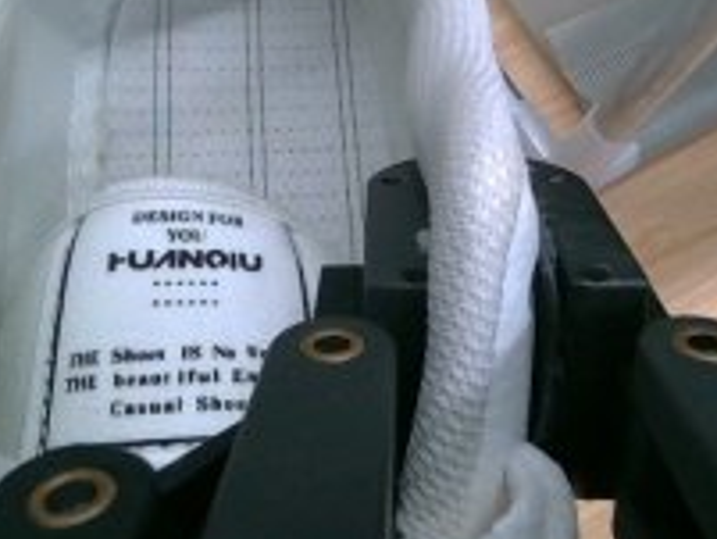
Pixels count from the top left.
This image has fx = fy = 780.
Query: camera to pixel (365, 362) distance pls
Report lengths in meters. Round it.
Result: 0.07m
Query: Give me the range from the camera to pixel (601, 283). Report lengths in meters. Round it.
Result: 0.08m
Query: depth of pixel (590, 451)
Report lengths in meters. Round it.
Result: 0.09m
Query: If you measured from the camera, how much farther would pixel (561, 126) be than pixel (465, 455)? Report lengths in meters. Round it.
Result: 0.12m
